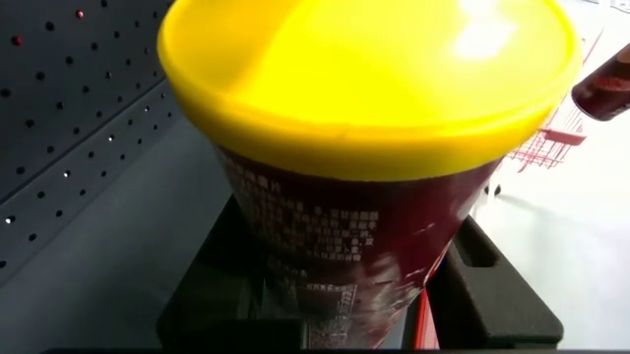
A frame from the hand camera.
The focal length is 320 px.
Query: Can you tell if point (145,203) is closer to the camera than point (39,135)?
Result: no
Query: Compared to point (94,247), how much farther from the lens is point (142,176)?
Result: 5.2 centimeters behind.
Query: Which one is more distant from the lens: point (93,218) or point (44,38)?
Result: Point (93,218) lies farther out.
